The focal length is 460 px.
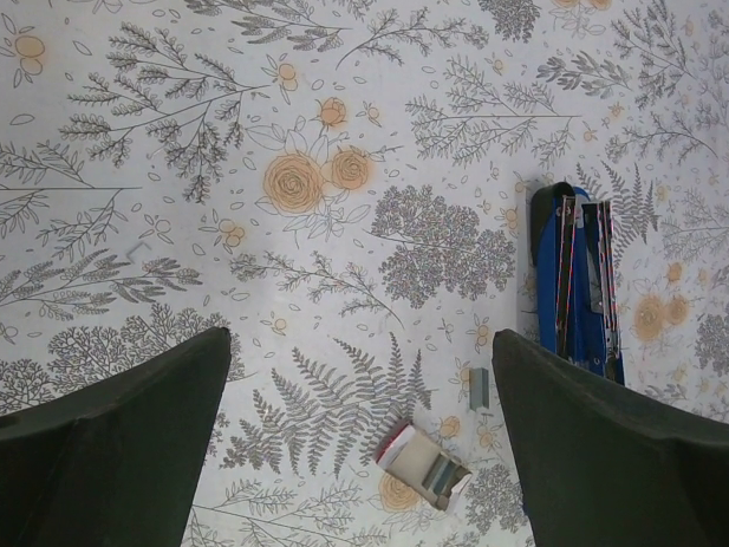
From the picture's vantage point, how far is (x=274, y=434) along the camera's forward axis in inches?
12.12

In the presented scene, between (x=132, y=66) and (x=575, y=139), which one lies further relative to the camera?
(x=575, y=139)

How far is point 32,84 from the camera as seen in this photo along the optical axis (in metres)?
0.25

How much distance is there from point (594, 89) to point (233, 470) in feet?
1.38

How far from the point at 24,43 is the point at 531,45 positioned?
345 mm

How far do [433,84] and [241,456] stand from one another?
293mm

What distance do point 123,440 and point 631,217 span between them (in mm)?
456

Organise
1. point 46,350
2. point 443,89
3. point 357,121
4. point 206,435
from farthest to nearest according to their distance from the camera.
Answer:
1. point 443,89
2. point 357,121
3. point 46,350
4. point 206,435

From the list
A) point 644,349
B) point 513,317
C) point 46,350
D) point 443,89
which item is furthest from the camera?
point 644,349

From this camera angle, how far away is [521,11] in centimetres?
36.3

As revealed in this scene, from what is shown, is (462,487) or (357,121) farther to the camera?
(462,487)

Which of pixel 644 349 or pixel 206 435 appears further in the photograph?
pixel 644 349

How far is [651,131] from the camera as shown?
0.43 meters

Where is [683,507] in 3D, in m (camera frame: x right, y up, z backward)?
(0.043, -0.031, -0.060)

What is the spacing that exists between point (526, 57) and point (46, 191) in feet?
1.15

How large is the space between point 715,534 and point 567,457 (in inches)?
1.43

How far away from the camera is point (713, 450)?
0.05 m

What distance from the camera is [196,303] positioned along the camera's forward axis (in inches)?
11.22

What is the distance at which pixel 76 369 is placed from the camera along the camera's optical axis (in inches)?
10.33

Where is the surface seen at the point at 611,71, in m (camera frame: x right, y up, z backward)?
(0.220, 0.180, -0.403)

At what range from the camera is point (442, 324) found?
13.85 inches

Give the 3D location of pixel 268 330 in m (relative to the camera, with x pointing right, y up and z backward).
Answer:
(-0.063, -0.037, -0.302)

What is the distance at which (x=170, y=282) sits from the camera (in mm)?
279
